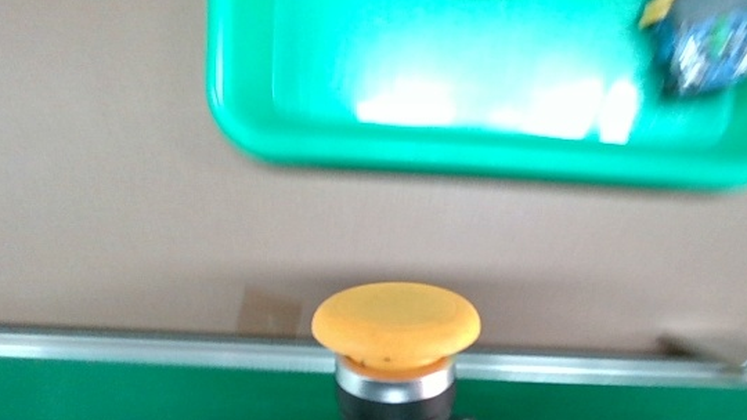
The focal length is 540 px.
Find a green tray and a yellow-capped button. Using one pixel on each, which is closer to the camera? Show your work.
Green tray: at (353, 58), depth ≈ 24.3 cm
Yellow-capped button: at (393, 326), depth ≈ 12.0 cm
Comparison: 12.0 < 24.3
Closer: yellow-capped button
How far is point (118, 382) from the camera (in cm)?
19.2
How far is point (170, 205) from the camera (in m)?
0.253
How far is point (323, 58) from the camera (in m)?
0.243
